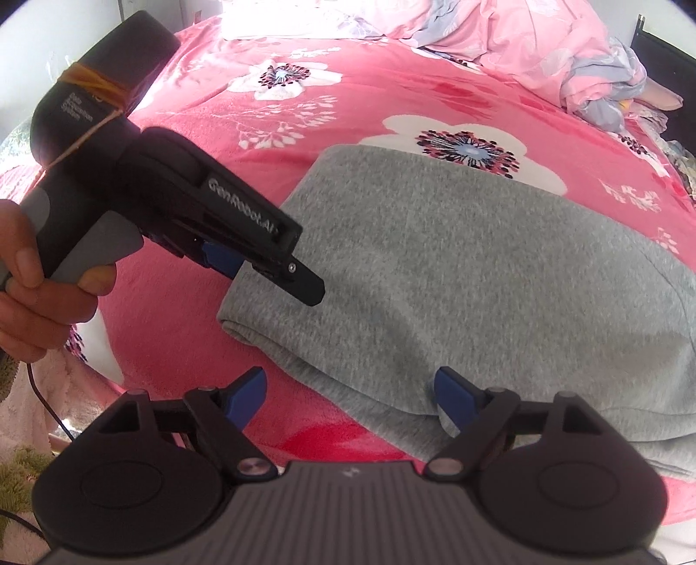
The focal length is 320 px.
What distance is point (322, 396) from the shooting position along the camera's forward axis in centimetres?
19.6

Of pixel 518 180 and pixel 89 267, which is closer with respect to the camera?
pixel 89 267

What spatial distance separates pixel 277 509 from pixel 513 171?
0.402 metres

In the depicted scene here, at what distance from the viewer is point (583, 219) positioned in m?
0.253

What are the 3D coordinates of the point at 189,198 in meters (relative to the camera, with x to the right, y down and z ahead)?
(-0.058, -0.036, 0.105)

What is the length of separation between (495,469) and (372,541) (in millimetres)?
29

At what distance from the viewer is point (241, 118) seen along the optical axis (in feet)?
1.362

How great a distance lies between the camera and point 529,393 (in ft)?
0.601

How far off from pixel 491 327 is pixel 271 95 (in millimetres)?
511

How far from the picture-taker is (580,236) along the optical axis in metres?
0.247

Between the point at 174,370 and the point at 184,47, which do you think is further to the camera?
the point at 184,47

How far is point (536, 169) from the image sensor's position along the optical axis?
35.0 centimetres

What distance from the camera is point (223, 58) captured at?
634 mm

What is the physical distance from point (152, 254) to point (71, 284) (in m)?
0.158

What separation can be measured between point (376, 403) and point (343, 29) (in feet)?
3.060

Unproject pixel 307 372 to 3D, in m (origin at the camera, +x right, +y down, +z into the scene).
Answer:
(-0.026, 0.045, 0.191)

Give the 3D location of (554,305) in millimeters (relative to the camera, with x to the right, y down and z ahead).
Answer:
(158, 6, 218)

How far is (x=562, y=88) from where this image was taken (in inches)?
18.40

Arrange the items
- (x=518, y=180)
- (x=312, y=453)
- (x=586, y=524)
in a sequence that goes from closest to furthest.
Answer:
(x=586, y=524) < (x=312, y=453) < (x=518, y=180)

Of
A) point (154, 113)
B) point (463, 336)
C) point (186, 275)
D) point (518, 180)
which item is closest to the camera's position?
point (463, 336)

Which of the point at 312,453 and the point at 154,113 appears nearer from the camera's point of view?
the point at 312,453

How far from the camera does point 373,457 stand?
0.179m

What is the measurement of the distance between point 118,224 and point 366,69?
0.599 meters
